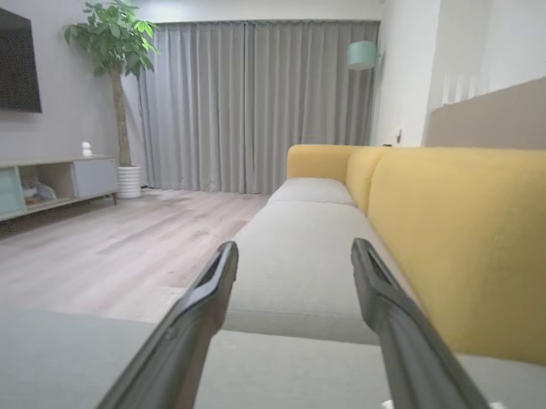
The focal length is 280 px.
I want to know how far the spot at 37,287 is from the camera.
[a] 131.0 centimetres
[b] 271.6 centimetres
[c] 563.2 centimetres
[a]

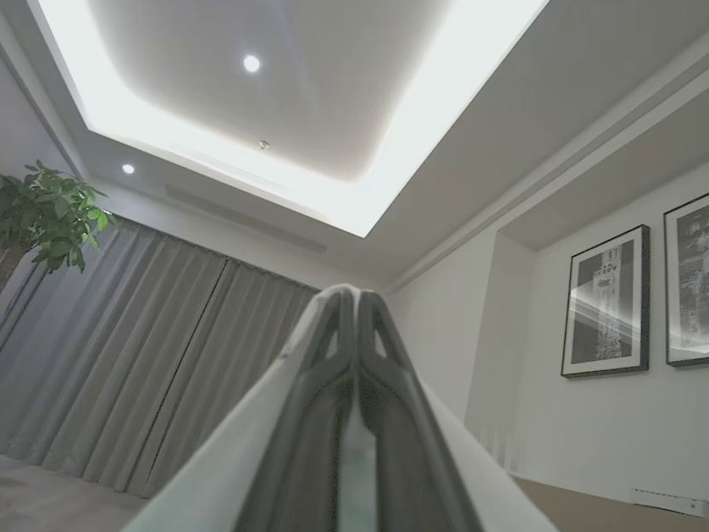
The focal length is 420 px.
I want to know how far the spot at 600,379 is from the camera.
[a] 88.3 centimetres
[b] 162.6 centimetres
[b]

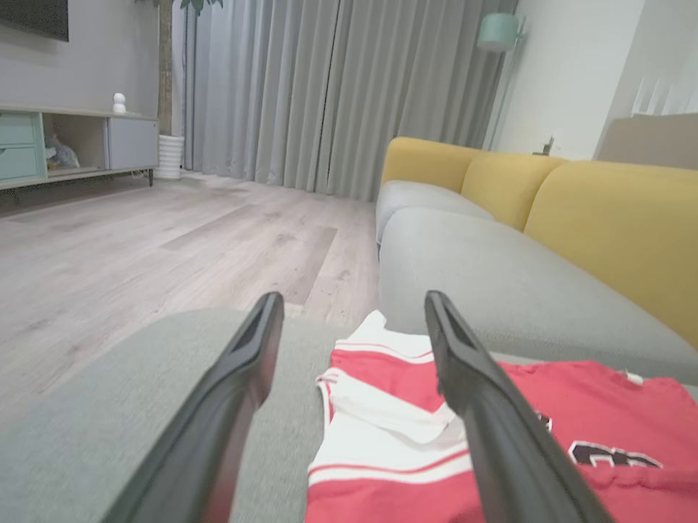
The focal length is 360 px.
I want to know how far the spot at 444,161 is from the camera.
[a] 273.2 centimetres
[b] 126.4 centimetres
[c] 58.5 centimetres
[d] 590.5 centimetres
[a]

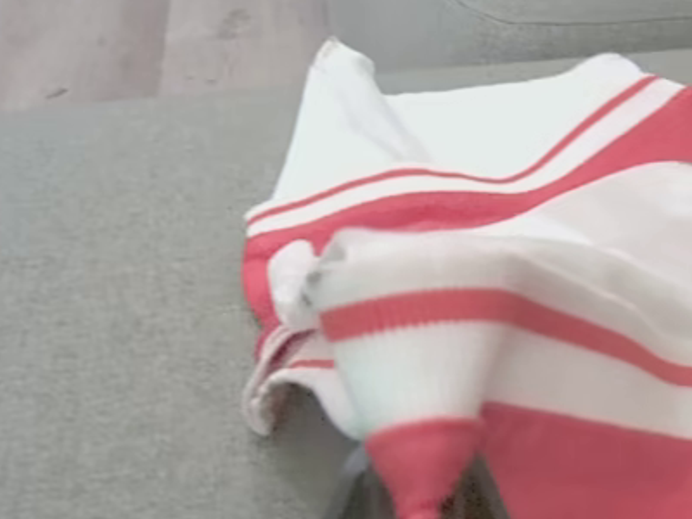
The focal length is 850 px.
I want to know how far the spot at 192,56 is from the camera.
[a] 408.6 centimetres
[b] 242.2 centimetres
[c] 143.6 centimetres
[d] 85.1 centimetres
[c]

